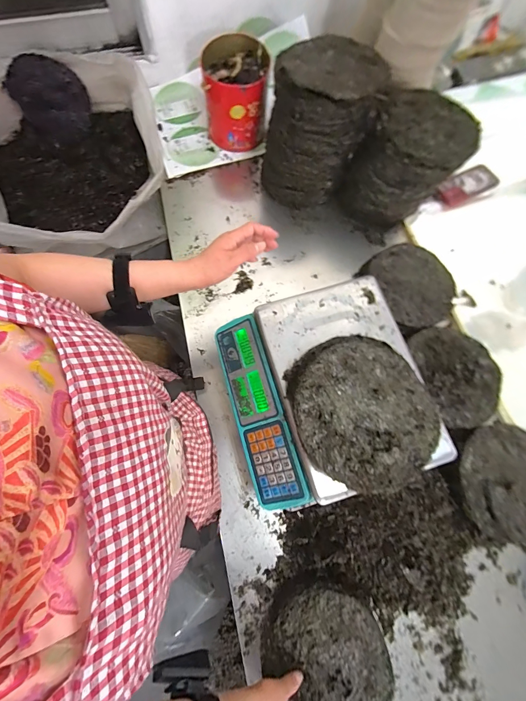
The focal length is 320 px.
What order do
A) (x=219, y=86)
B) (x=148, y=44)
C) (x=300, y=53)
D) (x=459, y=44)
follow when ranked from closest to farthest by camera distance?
(x=300, y=53) → (x=219, y=86) → (x=148, y=44) → (x=459, y=44)

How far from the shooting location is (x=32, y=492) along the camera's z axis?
6.50 inches

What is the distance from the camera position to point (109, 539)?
0.660 ft

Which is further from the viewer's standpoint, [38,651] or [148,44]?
[148,44]

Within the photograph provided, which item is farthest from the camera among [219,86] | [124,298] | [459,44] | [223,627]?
[223,627]

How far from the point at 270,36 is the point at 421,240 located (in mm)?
655

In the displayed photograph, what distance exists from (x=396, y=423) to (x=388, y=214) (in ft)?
1.602

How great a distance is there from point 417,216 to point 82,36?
963 millimetres

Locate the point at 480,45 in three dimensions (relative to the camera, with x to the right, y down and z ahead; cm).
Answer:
(59.8, -84.4, 83.2)

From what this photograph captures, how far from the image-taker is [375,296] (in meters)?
0.563

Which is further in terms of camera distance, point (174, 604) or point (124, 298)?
point (174, 604)

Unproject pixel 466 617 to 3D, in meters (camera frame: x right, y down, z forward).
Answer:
(0.358, 0.467, 0.623)

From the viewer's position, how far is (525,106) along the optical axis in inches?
31.68

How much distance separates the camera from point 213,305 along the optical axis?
2.373 feet

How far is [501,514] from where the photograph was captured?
1.933ft

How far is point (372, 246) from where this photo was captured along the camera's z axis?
0.775m

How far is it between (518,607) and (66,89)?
60.25 inches

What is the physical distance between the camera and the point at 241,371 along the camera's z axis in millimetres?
578

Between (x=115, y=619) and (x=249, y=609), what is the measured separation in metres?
0.502

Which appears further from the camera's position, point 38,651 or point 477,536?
point 477,536

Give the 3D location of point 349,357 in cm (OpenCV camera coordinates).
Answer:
(12.5, 0.7, 47.5)

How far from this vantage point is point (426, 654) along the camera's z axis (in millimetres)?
607

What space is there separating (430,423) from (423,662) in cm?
45.3
